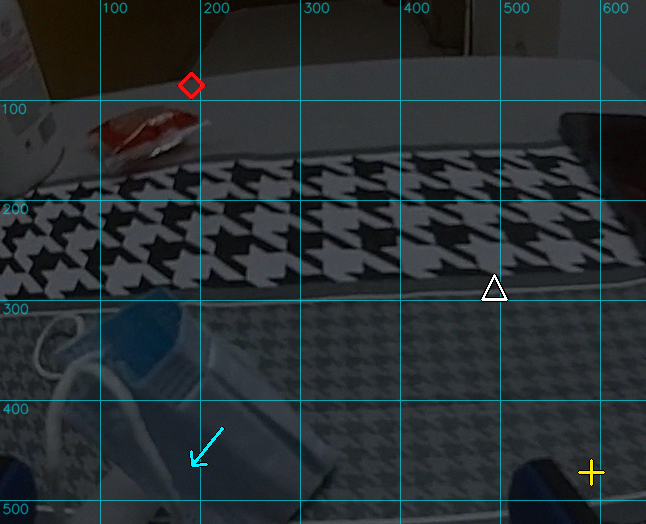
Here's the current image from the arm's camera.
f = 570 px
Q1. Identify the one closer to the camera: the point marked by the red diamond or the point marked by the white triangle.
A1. The point marked by the white triangle.

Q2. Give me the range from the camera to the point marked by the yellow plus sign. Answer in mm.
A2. Around 171 mm.

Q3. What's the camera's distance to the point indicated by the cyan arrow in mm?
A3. Around 133 mm.

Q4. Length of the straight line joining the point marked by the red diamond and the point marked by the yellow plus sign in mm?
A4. Around 422 mm.

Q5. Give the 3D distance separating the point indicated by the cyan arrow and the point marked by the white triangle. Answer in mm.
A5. Around 161 mm.

